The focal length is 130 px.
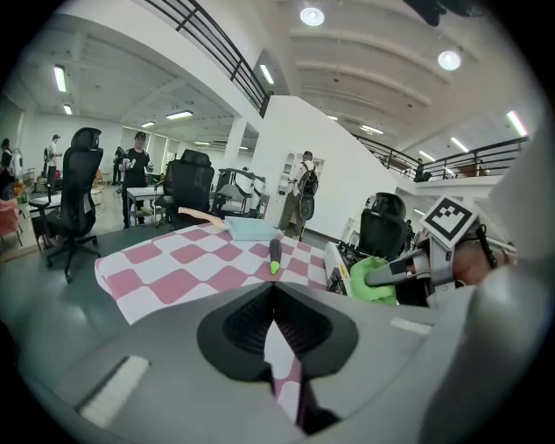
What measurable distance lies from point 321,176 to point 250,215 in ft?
6.360

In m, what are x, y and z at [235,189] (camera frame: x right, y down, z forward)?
(-0.758, -0.580, 2.246)

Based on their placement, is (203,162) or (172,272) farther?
(203,162)

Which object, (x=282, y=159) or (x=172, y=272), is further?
(x=282, y=159)

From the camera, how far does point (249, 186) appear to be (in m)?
2.449

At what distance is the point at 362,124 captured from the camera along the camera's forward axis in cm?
491.4

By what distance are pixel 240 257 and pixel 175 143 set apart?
7.225 metres

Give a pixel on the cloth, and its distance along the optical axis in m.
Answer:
(369,292), 0.174 m

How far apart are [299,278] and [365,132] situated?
815.1cm

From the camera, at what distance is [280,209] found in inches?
118.65

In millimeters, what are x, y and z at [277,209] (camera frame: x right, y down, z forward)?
(9, -284, 3024)

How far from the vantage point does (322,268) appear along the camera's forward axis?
1.403 ft

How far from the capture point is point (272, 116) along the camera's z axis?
10.061 ft

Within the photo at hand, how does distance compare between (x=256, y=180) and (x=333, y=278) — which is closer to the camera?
(x=333, y=278)

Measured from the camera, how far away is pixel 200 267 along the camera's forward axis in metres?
0.267

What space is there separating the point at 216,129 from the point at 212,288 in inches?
211.67

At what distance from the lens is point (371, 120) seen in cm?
453.4

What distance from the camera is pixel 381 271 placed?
17.0 centimetres
